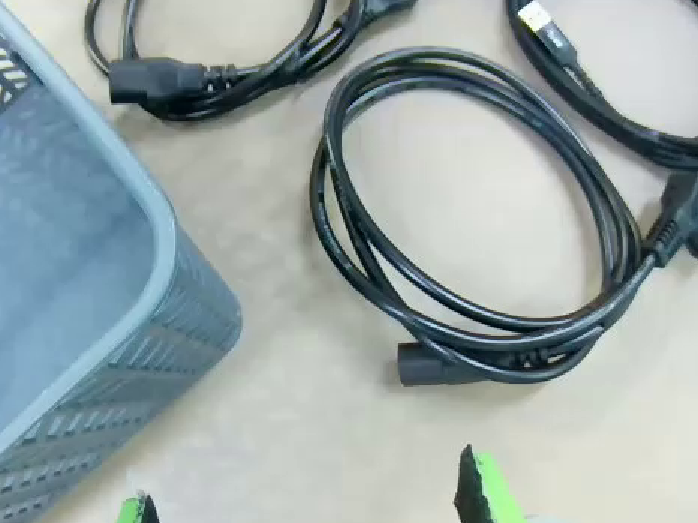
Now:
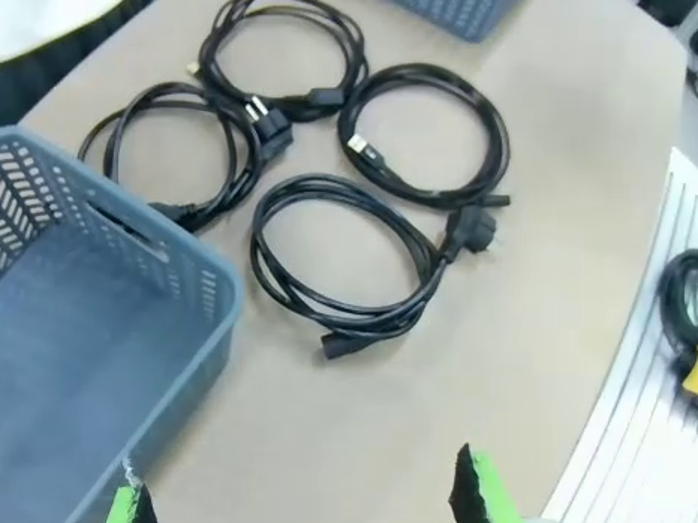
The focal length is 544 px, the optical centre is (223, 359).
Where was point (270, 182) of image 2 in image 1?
[376, 49]
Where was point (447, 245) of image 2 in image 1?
[661, 230]
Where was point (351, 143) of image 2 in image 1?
[524, 14]
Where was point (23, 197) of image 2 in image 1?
out of view
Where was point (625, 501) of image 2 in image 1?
out of view
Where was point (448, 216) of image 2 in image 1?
[668, 180]
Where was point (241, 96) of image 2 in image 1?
out of view
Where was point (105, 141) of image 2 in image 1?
out of view
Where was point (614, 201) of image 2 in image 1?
out of view
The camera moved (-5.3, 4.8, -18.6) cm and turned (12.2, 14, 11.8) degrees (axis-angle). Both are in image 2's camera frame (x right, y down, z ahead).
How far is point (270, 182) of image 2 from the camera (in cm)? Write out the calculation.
In image 1: (376, 49)
Lens distortion: too large to triangulate
Depth: about 45.8 cm
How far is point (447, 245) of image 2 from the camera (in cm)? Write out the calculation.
In image 1: (661, 230)
Lens distortion: too large to triangulate
Depth: about 40.6 cm
